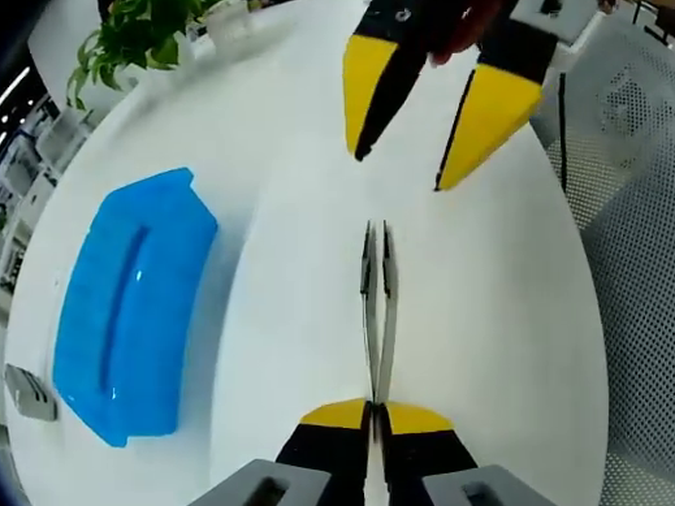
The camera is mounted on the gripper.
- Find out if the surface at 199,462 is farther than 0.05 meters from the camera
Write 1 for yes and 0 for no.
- 1
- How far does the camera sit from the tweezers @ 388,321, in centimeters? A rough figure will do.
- 14 centimeters
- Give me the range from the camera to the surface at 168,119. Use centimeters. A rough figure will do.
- 35 centimeters
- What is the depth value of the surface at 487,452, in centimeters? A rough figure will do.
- 9 centimeters
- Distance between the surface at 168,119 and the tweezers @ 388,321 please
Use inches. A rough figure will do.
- 18 inches
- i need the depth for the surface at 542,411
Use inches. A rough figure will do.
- 4 inches
